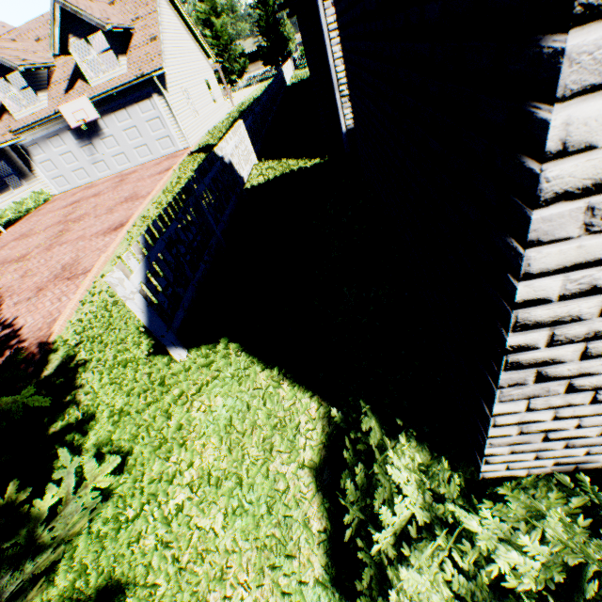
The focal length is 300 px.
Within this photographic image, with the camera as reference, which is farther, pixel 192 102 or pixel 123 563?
pixel 192 102

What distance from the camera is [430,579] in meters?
1.72

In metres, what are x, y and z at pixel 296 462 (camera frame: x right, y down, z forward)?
(-0.04, 1.45, 2.71)

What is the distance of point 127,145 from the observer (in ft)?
55.3

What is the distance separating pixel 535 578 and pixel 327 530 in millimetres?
1423

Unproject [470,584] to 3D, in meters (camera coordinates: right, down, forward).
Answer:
(0.93, 1.55, 1.64)

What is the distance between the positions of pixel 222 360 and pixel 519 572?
314 centimetres

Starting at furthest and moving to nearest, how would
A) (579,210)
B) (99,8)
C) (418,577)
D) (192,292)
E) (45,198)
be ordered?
1. (45,198)
2. (99,8)
3. (192,292)
4. (418,577)
5. (579,210)

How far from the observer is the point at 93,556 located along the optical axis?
9.64 feet

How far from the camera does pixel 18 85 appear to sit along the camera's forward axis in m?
16.7

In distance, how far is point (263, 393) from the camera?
10.4ft

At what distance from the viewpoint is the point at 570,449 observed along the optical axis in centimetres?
161

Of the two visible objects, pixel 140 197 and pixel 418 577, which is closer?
pixel 418 577

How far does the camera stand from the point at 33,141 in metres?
16.8

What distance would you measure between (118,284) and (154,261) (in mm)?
858

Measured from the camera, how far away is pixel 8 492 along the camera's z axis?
2.55m

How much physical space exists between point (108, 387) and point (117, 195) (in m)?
12.1

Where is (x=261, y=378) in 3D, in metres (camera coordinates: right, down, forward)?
(-0.46, 0.90, 3.49)

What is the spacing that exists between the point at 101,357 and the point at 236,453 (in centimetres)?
412

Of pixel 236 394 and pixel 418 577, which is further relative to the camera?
pixel 236 394

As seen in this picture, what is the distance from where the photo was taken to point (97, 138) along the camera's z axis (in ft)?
54.6

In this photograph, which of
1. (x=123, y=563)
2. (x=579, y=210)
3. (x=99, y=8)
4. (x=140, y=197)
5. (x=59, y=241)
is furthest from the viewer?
(x=99, y=8)

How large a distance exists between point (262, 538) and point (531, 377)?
2.56 m
